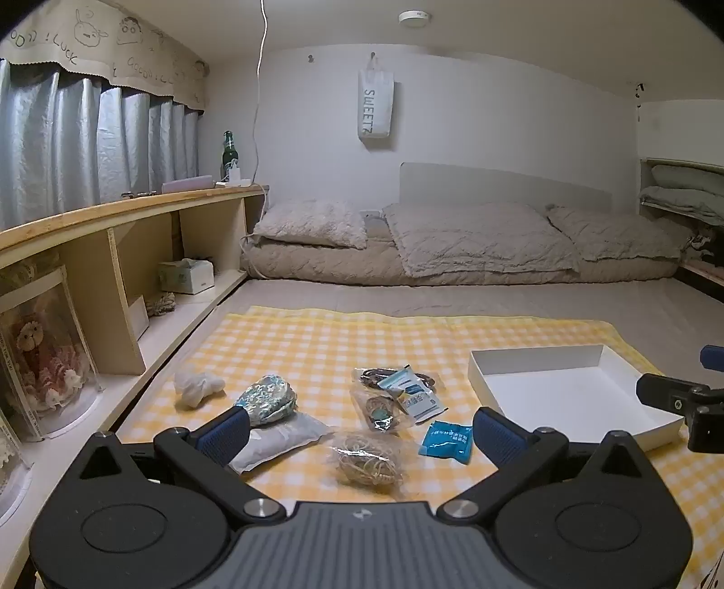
The white-blue sachet at <414, 397> is at a depth of 20 inches.
The empty white tray at <566, 390> lies at roughly 20 inches from the camera.
Judging by eye, the teal patterned pouch at <268, 399> is 17 inches from the camera.
